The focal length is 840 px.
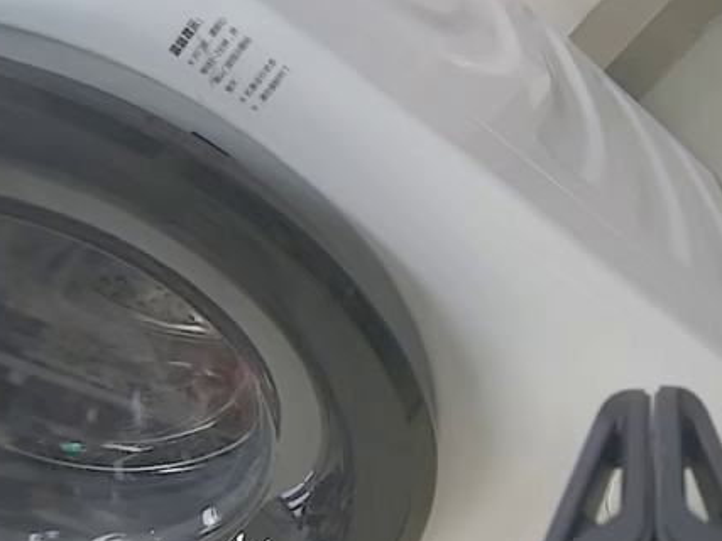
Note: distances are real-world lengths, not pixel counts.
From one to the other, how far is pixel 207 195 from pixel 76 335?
0.583 feet

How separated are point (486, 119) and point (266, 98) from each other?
0.411 ft

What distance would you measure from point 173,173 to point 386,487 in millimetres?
225

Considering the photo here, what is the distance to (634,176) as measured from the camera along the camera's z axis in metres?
0.605

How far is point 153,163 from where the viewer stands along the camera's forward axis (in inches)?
16.24

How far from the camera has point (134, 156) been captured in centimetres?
41.1

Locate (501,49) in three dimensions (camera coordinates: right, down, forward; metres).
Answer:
(0.100, -0.160, 0.598)

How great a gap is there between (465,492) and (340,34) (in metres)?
0.310

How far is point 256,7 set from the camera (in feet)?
1.325

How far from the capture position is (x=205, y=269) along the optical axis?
0.455m

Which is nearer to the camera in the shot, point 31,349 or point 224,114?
point 224,114

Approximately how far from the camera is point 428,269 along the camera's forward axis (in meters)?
0.467

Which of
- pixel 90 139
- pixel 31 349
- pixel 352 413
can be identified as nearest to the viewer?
pixel 90 139

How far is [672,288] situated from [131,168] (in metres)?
0.302

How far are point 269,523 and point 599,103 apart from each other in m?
0.410

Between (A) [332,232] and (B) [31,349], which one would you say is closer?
(A) [332,232]

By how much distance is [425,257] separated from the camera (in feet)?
1.520

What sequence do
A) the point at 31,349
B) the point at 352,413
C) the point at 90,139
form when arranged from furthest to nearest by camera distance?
the point at 31,349
the point at 352,413
the point at 90,139

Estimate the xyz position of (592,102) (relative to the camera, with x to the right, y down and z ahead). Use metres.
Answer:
(0.189, -0.141, 0.671)

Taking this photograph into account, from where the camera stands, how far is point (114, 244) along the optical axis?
0.463 m

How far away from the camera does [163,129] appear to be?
41.6cm

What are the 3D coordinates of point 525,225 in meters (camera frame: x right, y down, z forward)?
(0.087, -0.024, 0.442)

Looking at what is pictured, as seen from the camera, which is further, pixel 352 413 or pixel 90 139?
pixel 352 413
